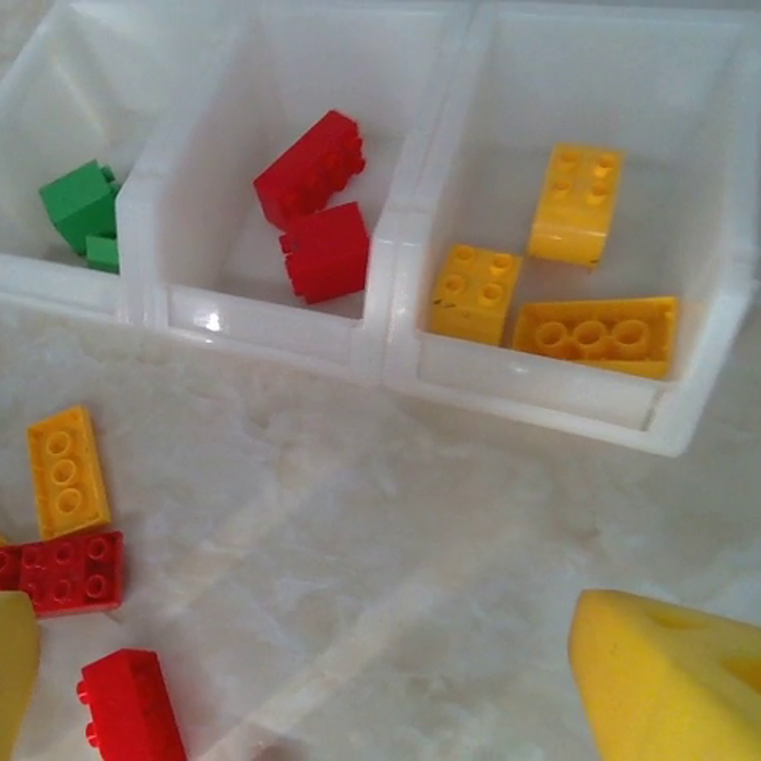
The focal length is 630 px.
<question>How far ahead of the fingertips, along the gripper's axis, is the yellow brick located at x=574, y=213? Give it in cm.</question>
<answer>21.1 cm</answer>
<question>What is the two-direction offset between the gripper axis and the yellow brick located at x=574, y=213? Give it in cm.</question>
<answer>right by 12.1 cm, then up by 2.2 cm</answer>
